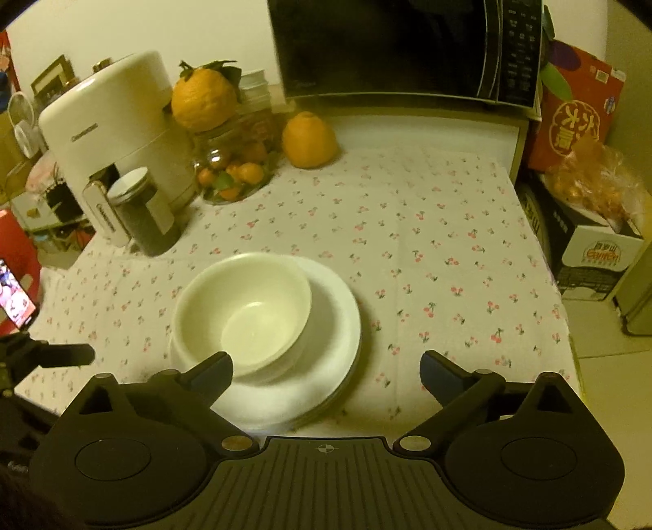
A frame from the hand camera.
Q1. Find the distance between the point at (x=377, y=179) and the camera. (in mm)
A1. 469 mm

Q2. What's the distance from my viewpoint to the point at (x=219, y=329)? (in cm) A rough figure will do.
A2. 27 cm

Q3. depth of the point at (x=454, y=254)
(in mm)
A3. 348 mm

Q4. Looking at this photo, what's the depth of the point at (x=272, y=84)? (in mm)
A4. 489 mm

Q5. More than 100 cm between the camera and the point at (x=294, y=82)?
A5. No

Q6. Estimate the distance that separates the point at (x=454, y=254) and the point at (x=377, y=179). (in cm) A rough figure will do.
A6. 19 cm

